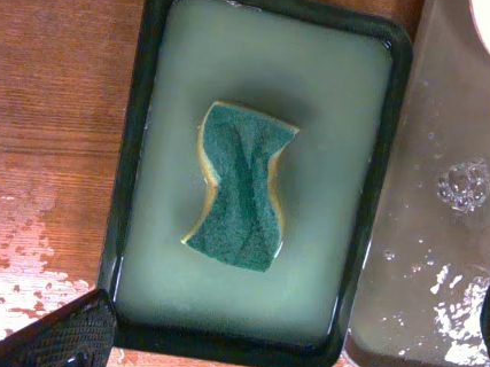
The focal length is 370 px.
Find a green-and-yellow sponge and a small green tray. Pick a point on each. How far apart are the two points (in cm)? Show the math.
Green-and-yellow sponge: at (235, 187), depth: about 27.5 cm
Small green tray: at (140, 176), depth: about 29.1 cm
Offset across the image: about 7.8 cm
Depth offset = 29.1 - 27.5 = 1.6 cm
Total distance = sqrt(offset across the image^2 + depth offset^2) = sqrt(7.8^2 + 1.6^2) = 8.0 cm
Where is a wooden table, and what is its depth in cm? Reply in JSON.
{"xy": [13, 244], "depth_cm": 28.9}
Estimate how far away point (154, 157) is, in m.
0.29
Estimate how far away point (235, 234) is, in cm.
27.8
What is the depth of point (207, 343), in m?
0.31
